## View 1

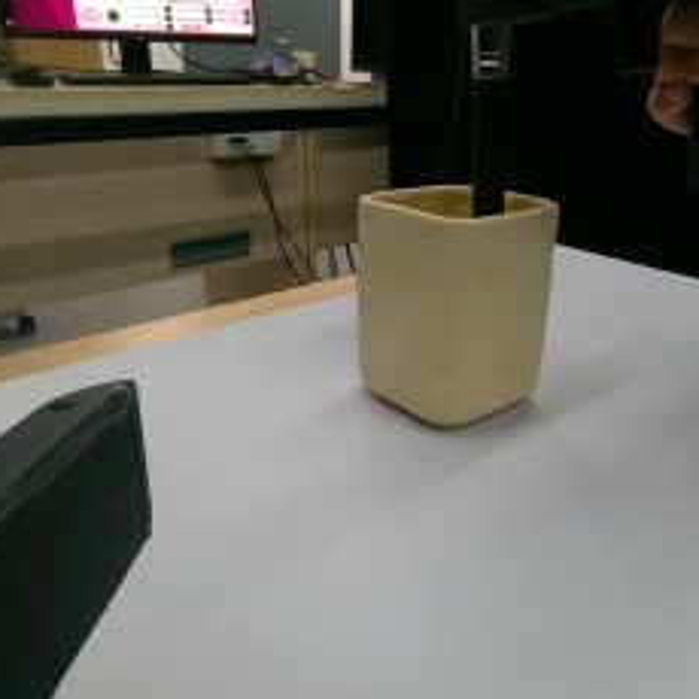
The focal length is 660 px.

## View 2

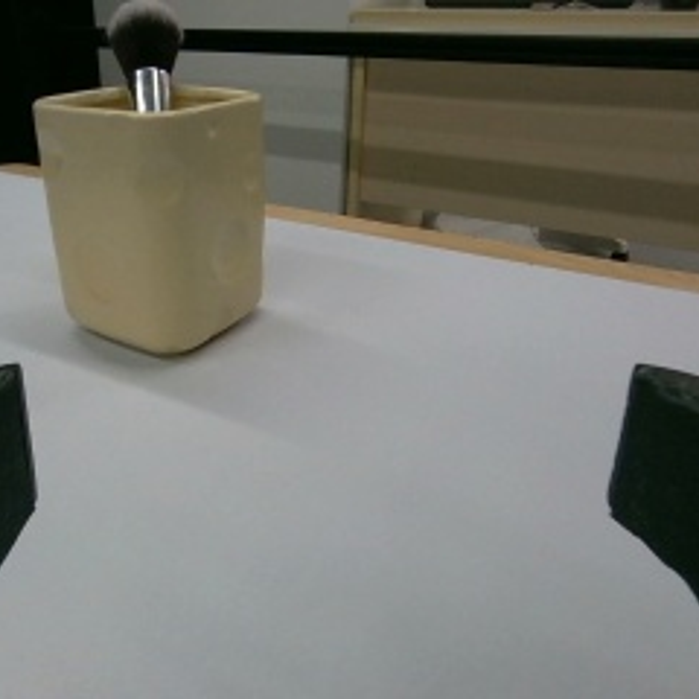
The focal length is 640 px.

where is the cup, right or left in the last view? left
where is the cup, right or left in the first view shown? right
